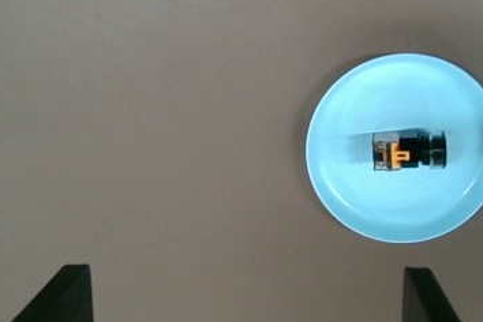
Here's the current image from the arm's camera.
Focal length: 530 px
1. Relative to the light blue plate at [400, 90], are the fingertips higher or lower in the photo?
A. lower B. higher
A
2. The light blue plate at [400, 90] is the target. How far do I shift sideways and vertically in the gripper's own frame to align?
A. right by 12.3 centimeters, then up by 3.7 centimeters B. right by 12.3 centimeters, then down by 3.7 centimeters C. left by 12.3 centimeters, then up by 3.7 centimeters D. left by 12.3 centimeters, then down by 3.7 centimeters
A
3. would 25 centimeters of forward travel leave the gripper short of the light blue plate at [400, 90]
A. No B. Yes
B
